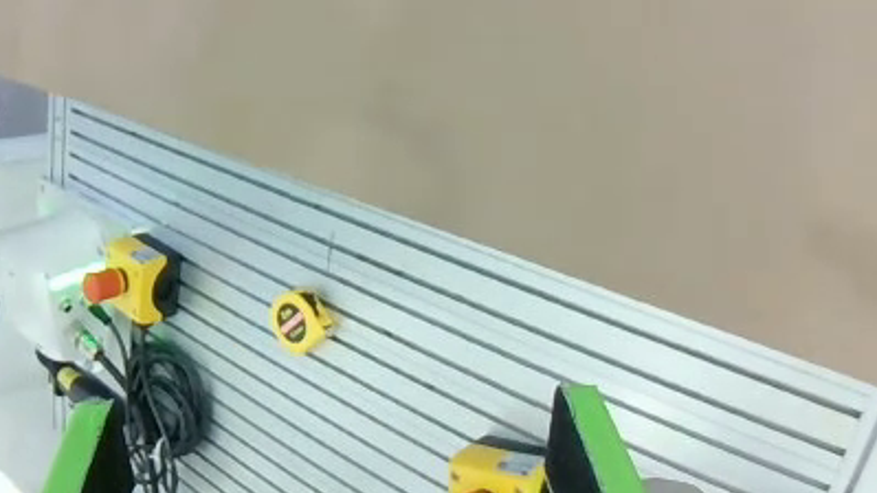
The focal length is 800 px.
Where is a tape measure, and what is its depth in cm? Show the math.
Pixel: (304, 322)
Endpoints: (282, 295), (315, 344)
Size in the image = sqrt((315 - 282)^2 + (344 - 295)^2) = 59 px
Actual size ≈ 5.7 cm
Depth = focal length * actual size / size in the image = 800 * 5.7 / 59 = 77.3 cm
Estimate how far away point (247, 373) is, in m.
0.85
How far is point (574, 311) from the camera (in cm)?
57.5
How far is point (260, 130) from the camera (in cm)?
57.5
